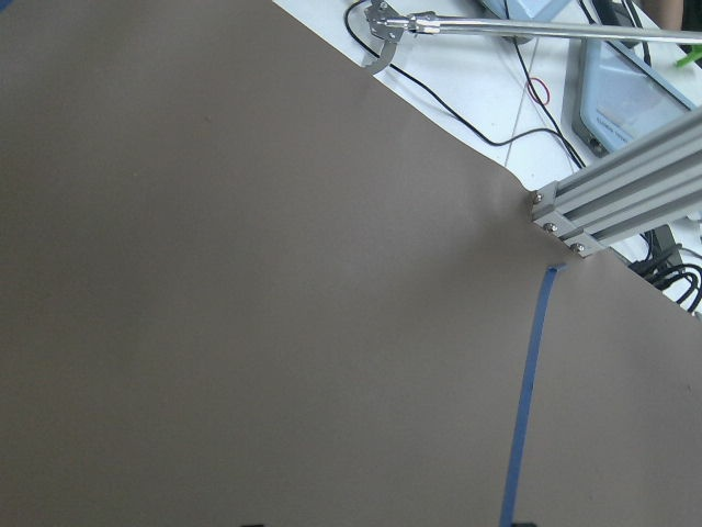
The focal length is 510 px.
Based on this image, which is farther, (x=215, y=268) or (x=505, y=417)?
(x=505, y=417)

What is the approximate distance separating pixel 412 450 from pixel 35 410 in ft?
0.654

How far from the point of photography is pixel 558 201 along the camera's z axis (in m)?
0.398

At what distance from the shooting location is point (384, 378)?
31.2 cm

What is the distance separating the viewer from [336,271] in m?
0.319

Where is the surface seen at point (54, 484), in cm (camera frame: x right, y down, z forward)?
(-12.8, 9.4, 21.8)

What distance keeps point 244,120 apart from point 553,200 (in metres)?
0.244

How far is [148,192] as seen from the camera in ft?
0.911

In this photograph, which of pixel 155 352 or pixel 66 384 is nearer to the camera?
pixel 66 384

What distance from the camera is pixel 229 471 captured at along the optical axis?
9.99 inches

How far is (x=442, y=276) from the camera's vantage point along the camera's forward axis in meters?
0.360

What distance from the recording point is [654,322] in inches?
18.29

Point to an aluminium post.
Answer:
(614, 198)

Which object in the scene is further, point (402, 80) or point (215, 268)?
point (402, 80)

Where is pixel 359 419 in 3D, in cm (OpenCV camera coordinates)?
(0.4, 8.9, 29.6)

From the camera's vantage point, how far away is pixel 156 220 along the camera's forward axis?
27.5cm

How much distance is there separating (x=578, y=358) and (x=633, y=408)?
2.68 inches
